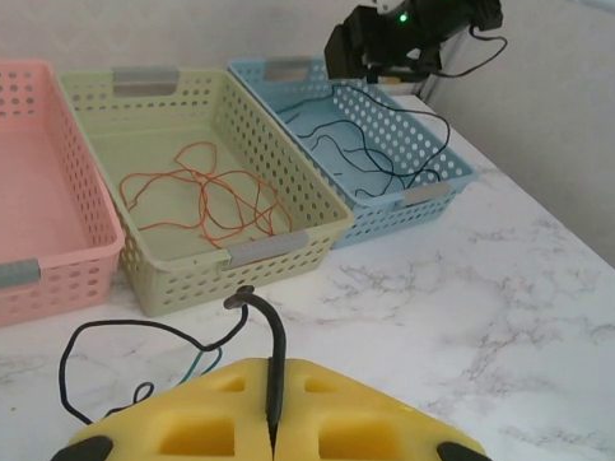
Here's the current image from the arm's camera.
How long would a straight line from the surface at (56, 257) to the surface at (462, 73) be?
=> 0.817 meters
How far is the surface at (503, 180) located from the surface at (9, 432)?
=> 0.742 meters
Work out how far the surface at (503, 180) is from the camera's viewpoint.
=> 0.812 meters
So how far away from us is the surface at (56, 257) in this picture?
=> 0.342 meters
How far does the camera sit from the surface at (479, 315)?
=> 0.564 meters
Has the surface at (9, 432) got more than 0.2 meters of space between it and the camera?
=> yes
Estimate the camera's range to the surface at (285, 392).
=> 0.078 meters
